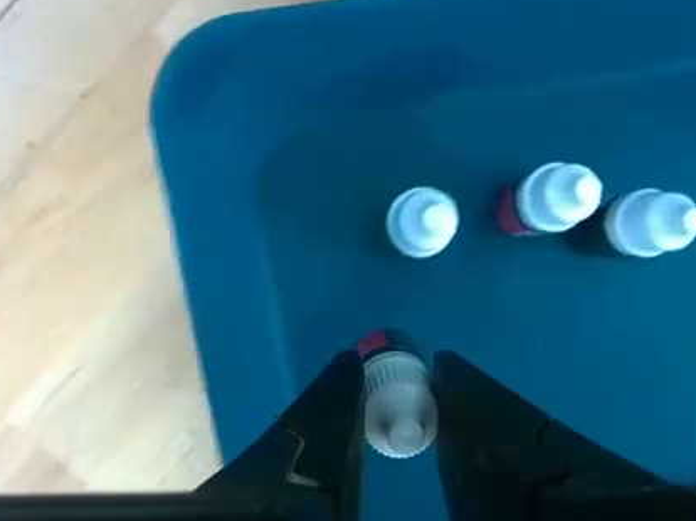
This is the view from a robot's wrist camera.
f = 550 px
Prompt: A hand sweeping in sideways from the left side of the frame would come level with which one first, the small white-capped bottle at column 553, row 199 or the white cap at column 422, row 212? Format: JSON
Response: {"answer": "the white cap"}

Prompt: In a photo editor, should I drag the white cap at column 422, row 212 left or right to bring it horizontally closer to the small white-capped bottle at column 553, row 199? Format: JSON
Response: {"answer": "right"}

